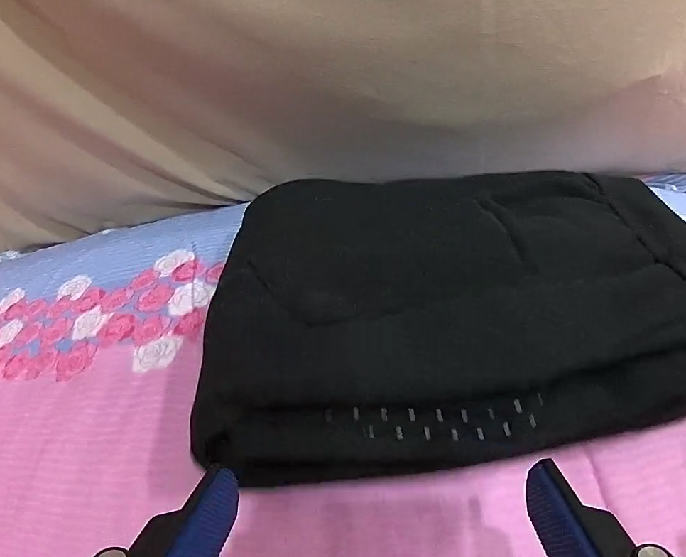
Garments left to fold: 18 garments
**Question:** The bed at (26, 482) and the beige cloth at (381, 56): which is further from the camera?
**Answer:** the beige cloth

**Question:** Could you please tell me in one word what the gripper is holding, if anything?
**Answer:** Nothing

**Question:** Could you estimate how far the spot at (452, 333) is from the camera (cm)? No need to be exact.
**Answer:** approximately 18 cm

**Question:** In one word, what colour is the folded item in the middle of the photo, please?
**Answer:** Black

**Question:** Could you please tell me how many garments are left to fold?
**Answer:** There are 18 garments left to fold.

**Question:** How far off is the spot at (266, 292) from whoever took this picture (cm)? No need to be exact.
**Answer:** approximately 22 cm

**Question:** Give me the range from the camera to the spot at (23, 223). I need it in cm. No need to be exact.
**Answer:** approximately 42 cm

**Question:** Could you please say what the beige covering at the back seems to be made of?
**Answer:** Smooth woven fabric

